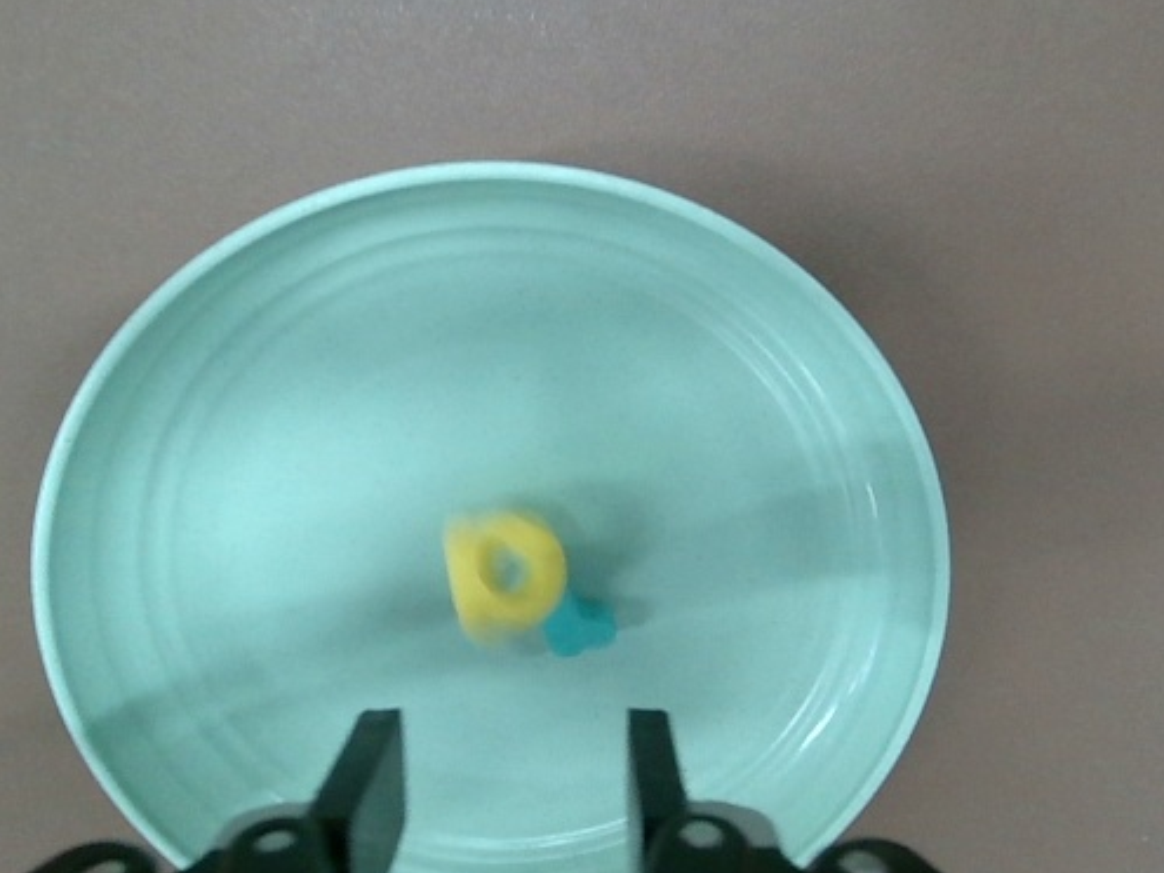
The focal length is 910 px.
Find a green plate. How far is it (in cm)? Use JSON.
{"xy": [417, 347], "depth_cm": 20.0}
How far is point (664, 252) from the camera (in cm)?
18.9
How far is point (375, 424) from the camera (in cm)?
20.5
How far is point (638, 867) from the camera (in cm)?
12.6
